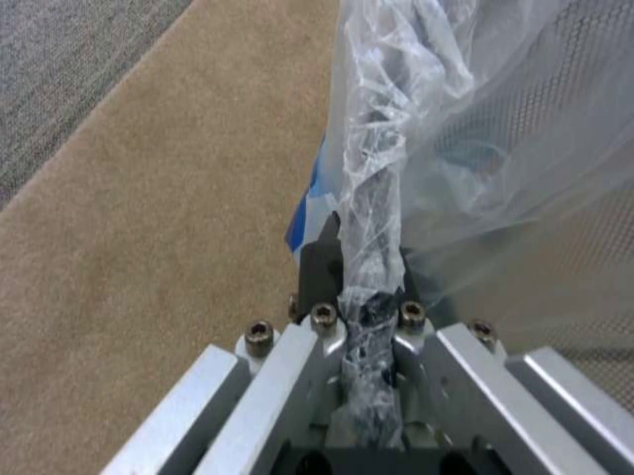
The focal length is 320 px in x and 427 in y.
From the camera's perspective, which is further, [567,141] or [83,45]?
[83,45]

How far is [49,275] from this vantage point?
1.174 feet

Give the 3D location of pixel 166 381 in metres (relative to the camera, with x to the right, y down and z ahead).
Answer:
(-0.167, 0.118, 0.352)

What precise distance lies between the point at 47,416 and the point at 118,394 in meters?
0.06

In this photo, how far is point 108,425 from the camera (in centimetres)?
32.7

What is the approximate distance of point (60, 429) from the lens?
0.32 meters

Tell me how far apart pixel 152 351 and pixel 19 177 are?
0.24 meters

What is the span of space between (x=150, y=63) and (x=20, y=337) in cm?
31.8

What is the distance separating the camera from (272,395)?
0.07m

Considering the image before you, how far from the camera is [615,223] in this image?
0.573 feet

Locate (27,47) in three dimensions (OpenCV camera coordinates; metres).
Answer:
(-0.408, -0.203, 0.444)

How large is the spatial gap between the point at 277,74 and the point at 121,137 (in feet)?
0.80

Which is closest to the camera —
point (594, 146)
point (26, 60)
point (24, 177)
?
point (594, 146)

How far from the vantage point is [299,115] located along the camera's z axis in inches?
20.13

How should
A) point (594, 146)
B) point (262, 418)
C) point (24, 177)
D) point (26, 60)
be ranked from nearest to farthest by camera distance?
1. point (262, 418)
2. point (594, 146)
3. point (24, 177)
4. point (26, 60)

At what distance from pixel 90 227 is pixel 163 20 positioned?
28.8cm

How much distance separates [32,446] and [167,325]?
0.14 metres

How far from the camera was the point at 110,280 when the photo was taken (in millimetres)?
370

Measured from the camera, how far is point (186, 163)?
1.442ft

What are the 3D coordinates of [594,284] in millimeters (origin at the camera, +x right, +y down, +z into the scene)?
(163, 20, 186)

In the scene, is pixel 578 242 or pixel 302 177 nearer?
pixel 578 242

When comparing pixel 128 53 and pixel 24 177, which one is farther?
pixel 128 53

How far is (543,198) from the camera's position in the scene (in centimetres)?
19.1
